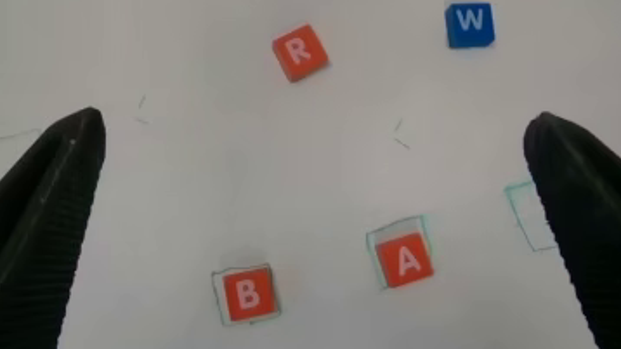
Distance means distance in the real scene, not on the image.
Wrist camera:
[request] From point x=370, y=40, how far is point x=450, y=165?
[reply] approximately 108 millimeters
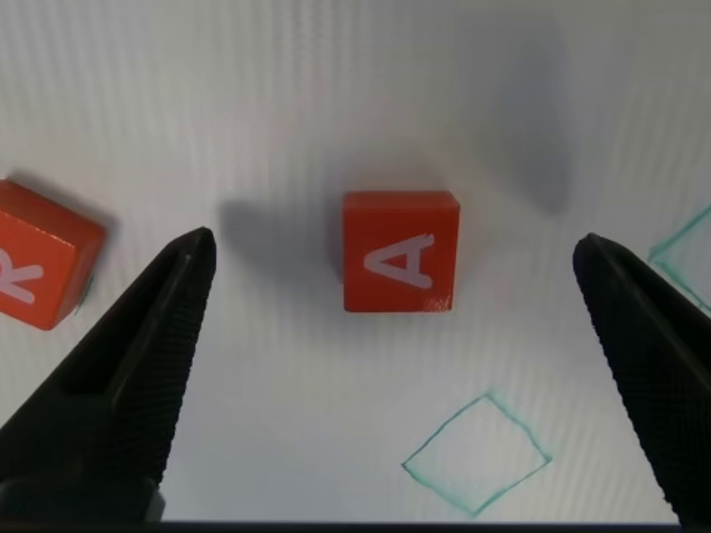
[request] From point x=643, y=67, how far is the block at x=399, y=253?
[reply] approximately 77 millimeters
